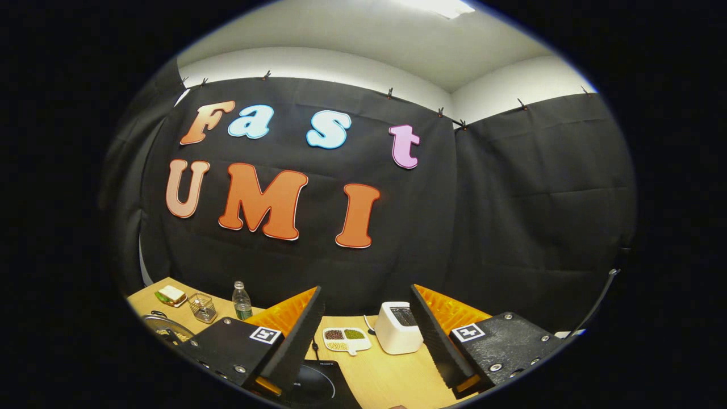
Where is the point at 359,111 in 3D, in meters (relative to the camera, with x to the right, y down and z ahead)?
(-0.024, -0.483, 0.693)

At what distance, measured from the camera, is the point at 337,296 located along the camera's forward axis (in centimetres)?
65.1

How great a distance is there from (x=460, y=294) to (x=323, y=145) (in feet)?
3.15

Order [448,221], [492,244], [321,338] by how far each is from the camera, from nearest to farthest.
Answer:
[321,338] < [492,244] < [448,221]

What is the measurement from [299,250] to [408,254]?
44.7cm

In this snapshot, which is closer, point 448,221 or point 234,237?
point 234,237

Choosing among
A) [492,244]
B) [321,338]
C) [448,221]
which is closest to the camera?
[321,338]

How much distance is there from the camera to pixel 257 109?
1.850 ft

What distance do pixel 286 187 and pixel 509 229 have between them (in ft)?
2.98

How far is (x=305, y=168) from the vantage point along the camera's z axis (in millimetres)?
624

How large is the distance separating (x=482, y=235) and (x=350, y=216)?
59.7 cm

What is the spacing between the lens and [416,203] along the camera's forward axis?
75.9 cm

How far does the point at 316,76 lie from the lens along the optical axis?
96.2 centimetres

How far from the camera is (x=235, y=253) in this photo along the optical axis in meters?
0.55

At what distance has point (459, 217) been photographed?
0.83 metres

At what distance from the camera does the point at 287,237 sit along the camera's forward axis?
0.60 metres

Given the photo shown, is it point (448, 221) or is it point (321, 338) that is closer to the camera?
point (321, 338)

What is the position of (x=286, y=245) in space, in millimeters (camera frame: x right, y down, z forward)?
(-283, 151, 606)

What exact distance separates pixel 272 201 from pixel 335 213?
235mm

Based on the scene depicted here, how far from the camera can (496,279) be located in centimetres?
57.1

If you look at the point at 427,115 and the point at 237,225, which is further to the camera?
the point at 427,115

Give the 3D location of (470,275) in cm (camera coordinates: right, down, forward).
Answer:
(48.7, 34.6, 68.5)

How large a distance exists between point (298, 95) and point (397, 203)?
69.3 centimetres
